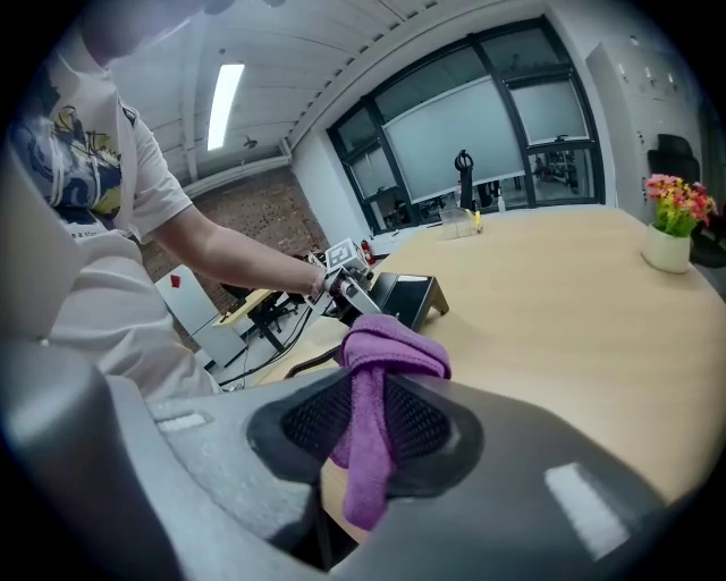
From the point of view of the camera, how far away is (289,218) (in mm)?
2934

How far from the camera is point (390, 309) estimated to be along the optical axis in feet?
0.915

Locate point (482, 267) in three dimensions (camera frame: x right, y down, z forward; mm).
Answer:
(283, -53, 381)

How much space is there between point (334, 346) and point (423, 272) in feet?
1.018

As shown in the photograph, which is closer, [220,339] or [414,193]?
[220,339]

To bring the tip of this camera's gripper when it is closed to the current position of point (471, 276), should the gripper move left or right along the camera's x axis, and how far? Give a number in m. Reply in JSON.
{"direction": "right", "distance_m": 0.250}

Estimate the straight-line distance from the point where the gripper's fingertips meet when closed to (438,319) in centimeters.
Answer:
24.5

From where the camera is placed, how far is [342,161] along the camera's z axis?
2461 mm

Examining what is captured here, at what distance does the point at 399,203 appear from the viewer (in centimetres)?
247.0

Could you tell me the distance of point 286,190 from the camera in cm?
283.2

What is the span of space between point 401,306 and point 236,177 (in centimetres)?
330.6

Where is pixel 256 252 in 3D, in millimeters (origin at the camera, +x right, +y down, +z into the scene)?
(-206, -67, 284)

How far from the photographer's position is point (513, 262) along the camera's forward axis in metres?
0.342

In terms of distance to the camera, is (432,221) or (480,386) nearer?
(480,386)

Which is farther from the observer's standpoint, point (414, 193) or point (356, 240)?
point (356, 240)

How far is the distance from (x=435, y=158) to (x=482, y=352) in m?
2.452

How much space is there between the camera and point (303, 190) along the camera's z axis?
3.021 meters

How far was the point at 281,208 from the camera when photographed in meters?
2.812

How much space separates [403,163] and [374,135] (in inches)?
24.23

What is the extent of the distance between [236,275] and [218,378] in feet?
8.152

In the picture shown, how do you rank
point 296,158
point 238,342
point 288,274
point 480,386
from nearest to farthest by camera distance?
point 480,386, point 288,274, point 238,342, point 296,158

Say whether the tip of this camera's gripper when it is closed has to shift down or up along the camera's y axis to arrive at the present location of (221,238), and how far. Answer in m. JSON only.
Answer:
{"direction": "up", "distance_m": 0.141}

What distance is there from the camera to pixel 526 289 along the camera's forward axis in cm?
26.0

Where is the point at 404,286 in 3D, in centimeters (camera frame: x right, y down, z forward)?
(6.0, -0.3, 28.2)

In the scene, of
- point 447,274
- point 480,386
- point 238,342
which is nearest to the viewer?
point 480,386

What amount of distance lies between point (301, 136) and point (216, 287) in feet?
9.091

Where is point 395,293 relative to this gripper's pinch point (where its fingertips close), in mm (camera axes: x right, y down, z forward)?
(52, -45, 179)
